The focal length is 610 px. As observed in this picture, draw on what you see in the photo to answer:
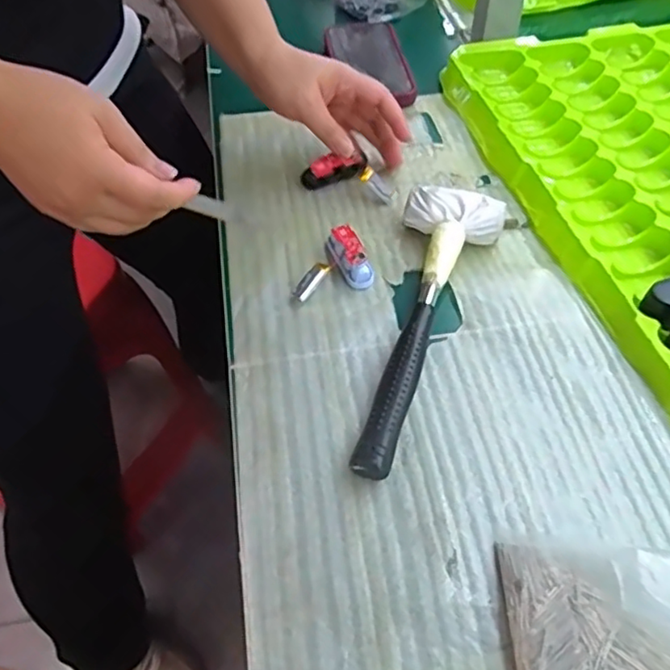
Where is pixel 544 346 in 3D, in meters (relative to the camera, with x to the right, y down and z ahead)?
(0.148, 0.008, 0.427)

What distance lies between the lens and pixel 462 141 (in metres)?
0.585

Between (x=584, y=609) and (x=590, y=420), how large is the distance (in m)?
0.121

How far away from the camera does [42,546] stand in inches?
29.05

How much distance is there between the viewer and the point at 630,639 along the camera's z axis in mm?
311

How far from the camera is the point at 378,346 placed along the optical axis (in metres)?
0.434

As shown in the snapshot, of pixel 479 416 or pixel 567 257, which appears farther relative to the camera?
pixel 567 257

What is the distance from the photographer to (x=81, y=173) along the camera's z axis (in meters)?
0.354

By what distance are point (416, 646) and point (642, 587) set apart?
115 millimetres

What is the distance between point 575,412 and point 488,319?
9.1 centimetres

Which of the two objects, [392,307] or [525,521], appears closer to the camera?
[525,521]

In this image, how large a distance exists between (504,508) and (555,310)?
162 millimetres

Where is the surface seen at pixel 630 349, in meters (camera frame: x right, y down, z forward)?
(0.202, 0.010, 0.414)

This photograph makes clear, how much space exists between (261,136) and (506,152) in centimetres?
23.2

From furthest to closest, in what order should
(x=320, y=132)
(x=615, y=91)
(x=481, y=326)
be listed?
(x=615, y=91)
(x=320, y=132)
(x=481, y=326)

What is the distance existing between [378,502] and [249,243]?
24.7cm

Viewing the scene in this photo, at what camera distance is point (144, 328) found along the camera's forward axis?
39.96 inches

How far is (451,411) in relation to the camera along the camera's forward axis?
15.80 inches

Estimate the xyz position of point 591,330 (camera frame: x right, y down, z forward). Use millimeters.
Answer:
(181, -3, 428)

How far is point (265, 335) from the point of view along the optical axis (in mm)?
442

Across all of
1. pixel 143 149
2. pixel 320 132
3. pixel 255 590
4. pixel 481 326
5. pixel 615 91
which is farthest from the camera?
pixel 615 91

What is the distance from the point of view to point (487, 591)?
1.081 feet

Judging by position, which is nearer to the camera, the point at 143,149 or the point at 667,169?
the point at 143,149
